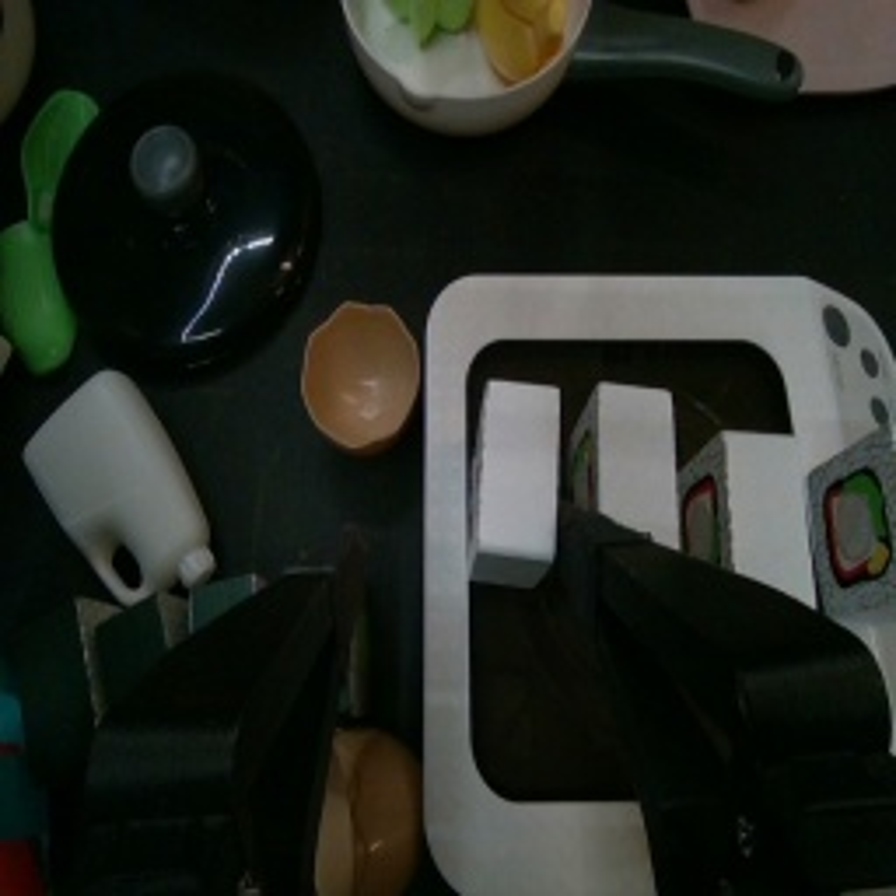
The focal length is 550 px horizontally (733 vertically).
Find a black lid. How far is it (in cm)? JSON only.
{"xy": [187, 211], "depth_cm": 22.0}
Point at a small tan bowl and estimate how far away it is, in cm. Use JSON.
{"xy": [362, 365], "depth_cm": 21.5}
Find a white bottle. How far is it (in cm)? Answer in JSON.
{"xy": [106, 467], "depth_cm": 19.2}
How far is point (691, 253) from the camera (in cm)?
23.8
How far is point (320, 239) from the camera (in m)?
0.241
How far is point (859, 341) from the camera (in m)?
0.200
